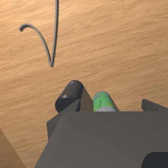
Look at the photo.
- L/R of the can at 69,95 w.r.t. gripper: left
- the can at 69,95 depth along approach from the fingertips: 6.8 cm
